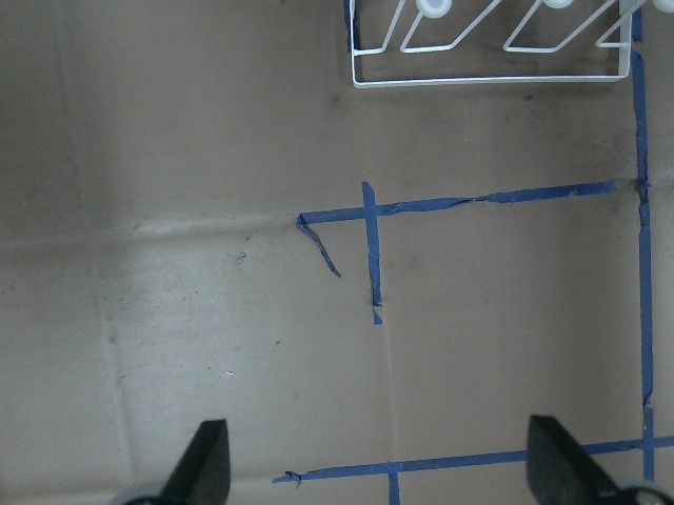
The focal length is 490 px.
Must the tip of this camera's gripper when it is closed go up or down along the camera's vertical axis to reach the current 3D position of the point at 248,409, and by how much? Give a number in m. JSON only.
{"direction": "down", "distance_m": 0.090}

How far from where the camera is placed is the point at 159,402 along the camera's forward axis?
45.3 cm

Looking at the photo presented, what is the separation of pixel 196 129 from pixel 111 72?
0.087 metres

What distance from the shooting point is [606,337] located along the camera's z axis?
1.464ft

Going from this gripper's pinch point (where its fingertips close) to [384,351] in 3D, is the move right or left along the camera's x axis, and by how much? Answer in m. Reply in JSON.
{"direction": "right", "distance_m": 0.028}

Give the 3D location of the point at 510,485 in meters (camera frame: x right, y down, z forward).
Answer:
(0.160, 0.225, 0.464)

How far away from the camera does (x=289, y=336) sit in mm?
446

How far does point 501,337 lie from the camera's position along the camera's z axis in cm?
44.6

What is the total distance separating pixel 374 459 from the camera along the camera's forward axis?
1.510 ft

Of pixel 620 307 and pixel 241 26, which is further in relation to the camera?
pixel 620 307

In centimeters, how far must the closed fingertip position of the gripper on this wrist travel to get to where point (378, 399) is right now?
30.5

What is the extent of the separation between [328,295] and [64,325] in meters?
0.242

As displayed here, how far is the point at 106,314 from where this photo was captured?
1.451 feet

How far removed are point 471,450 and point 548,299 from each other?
0.524ft

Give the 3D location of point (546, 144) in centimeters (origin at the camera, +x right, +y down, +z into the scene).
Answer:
(17.7, -9.2, 42.5)

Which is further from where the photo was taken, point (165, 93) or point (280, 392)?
point (280, 392)

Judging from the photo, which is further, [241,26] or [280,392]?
[280,392]

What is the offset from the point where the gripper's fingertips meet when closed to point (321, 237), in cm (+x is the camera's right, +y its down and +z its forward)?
(-3.0, -7.1, 27.6)

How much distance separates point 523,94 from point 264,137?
0.227 metres

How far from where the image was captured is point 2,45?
0.415 metres

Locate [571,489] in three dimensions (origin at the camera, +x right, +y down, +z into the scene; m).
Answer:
(0.055, 0.058, 0.118)

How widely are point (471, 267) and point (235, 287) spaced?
8.40 inches

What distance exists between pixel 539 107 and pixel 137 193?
0.359 m

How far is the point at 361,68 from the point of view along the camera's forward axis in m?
0.417

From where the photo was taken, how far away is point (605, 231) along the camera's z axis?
43.4 centimetres
